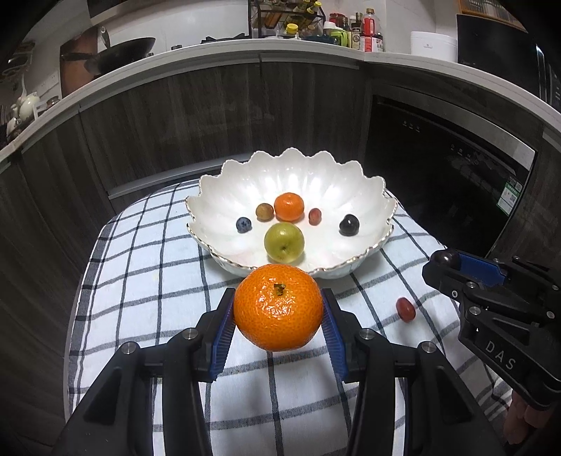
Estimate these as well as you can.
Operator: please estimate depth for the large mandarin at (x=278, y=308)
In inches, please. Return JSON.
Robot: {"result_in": 4}
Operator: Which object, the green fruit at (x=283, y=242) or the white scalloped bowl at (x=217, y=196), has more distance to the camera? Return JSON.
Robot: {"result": "white scalloped bowl"}
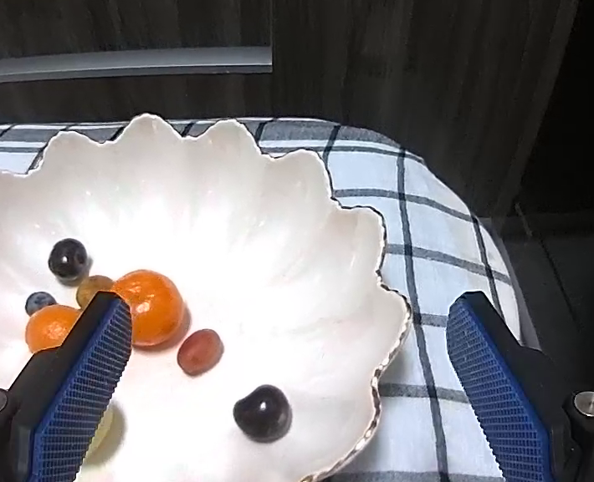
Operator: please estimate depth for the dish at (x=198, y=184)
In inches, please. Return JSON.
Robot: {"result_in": 14}
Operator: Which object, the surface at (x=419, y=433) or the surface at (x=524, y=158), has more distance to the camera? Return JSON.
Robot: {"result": "surface at (x=524, y=158)"}
